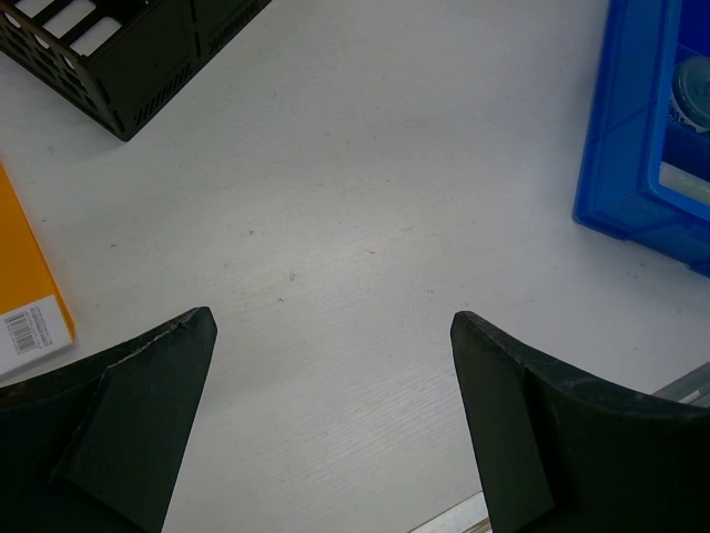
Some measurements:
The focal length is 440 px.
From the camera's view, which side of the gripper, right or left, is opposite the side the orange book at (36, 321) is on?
Right
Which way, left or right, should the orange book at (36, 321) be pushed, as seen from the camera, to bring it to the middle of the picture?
Right
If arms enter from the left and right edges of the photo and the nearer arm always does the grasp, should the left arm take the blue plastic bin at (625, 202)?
No
